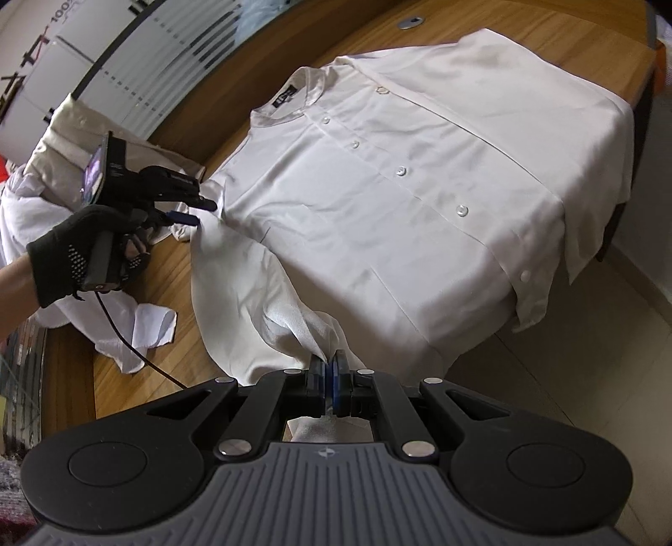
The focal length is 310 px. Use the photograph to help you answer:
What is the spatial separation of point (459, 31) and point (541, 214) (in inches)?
15.09

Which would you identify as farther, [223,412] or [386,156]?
[386,156]

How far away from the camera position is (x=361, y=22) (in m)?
0.511

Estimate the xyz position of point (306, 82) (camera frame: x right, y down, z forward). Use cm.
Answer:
(-3.1, -32.6, 43.4)

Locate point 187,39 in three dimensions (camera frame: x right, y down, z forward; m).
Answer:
(-0.244, -0.431, 0.390)

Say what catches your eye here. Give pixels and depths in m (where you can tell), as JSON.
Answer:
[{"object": "wooden table", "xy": [159, 269], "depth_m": 0.503}, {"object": "white button-up shirt", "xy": [399, 189], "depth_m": 0.284}, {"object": "beige garment", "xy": [71, 125]}]

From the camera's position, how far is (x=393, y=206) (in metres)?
0.281

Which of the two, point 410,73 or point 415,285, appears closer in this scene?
point 415,285

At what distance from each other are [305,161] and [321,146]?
2.9 centimetres

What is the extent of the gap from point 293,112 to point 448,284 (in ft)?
1.278

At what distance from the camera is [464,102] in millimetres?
278

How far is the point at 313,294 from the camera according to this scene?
0.288 metres

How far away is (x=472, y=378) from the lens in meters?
0.782

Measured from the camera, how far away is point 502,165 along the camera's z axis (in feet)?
0.755

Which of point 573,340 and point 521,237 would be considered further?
point 573,340

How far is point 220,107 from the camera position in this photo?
1.699 ft

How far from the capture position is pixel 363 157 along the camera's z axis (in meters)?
0.326

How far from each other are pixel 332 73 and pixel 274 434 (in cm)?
53.4
